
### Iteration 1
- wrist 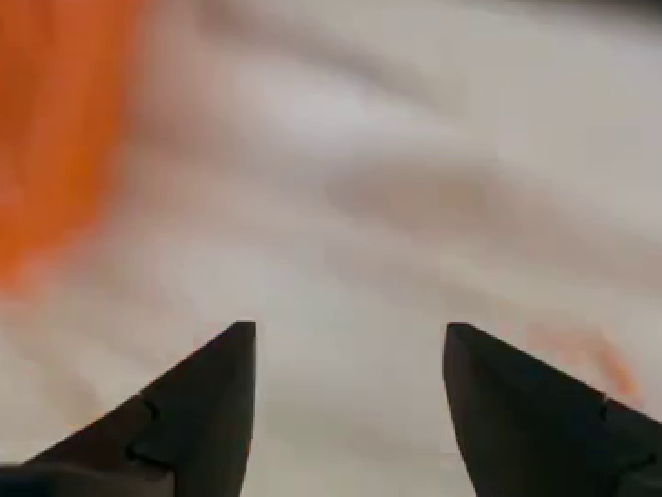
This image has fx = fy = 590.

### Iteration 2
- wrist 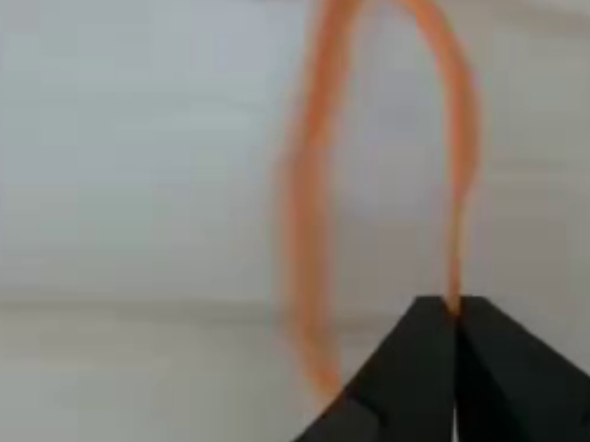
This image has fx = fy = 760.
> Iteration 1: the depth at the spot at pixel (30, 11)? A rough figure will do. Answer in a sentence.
As far as I can tell, the spot at pixel (30, 11) is 22 cm from the camera.
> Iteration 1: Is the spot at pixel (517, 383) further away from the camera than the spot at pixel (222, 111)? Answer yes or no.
no
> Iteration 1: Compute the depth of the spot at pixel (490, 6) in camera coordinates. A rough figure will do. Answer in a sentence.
The range from the camera to the spot at pixel (490, 6) is 21 cm.
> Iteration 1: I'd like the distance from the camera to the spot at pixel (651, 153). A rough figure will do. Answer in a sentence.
The camera is separated from the spot at pixel (651, 153) by 21 cm.
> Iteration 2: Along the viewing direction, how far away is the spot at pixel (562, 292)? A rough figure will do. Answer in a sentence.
The distance from the camera to the spot at pixel (562, 292) is 13 cm.
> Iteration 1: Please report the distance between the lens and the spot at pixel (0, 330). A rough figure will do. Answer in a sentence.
The depth at the spot at pixel (0, 330) is 23 cm.
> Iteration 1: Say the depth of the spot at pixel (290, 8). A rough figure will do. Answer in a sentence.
Looking through the camera, the spot at pixel (290, 8) is about 22 cm away.
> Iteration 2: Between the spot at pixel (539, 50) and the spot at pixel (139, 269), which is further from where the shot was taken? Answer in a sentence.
Between the spot at pixel (139, 269) and the spot at pixel (539, 50), the more distant from the lens is the spot at pixel (139, 269).
